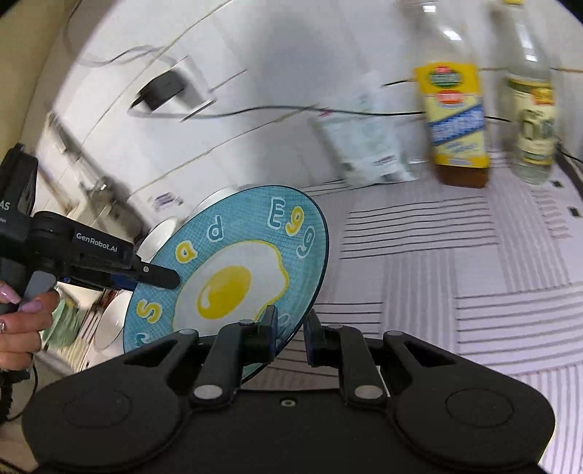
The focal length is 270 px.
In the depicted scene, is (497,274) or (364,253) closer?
(497,274)

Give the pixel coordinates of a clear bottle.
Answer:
(532,109)

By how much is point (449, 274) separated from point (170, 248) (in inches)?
10.33

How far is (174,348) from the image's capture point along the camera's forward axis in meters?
0.076

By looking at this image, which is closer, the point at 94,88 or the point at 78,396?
the point at 78,396

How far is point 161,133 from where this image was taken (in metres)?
0.444

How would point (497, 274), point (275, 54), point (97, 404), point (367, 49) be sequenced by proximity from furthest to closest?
point (275, 54)
point (367, 49)
point (497, 274)
point (97, 404)

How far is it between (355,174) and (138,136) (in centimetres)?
42.6

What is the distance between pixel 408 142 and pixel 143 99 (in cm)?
38.4

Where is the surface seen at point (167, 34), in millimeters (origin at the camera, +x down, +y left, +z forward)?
(-328, 183, 290)

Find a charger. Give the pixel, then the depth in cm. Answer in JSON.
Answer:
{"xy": [160, 88], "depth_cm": 30.3}

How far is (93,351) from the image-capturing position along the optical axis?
1.470 feet

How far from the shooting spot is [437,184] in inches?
12.14

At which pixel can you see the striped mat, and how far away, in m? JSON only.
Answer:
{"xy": [473, 255], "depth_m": 0.222}

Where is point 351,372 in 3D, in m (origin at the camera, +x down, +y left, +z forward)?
(0.032, -0.017, 0.065)

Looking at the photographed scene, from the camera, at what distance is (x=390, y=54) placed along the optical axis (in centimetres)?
25.7

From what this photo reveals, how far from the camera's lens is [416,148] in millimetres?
341

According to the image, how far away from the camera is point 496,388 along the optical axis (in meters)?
0.047

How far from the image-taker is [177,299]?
21.6 centimetres

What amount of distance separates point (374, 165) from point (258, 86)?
0.650 ft

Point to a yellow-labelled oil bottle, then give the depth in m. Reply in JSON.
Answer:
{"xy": [455, 120], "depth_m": 0.229}
